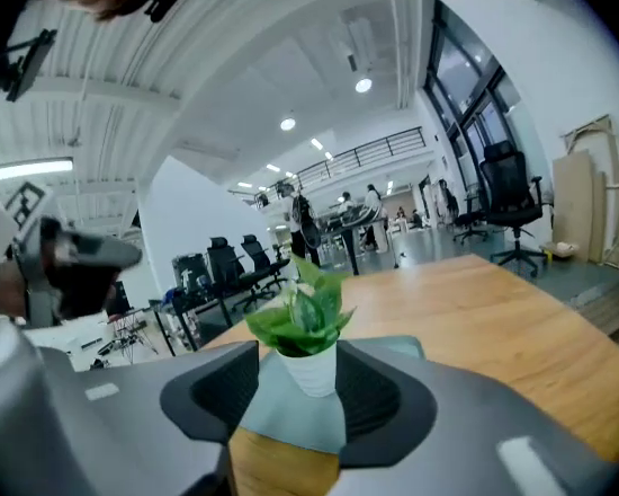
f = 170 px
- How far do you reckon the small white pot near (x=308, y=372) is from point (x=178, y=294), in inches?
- 59.9 in.
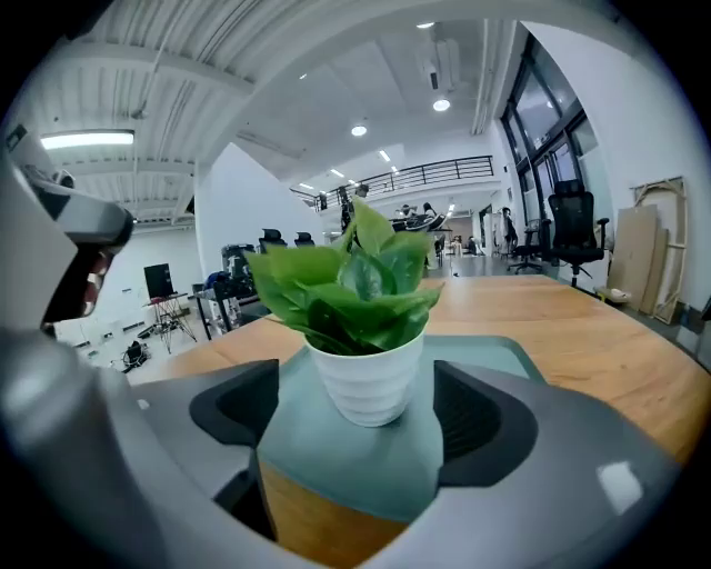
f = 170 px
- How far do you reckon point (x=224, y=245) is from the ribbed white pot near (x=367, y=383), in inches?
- 123.1 in.
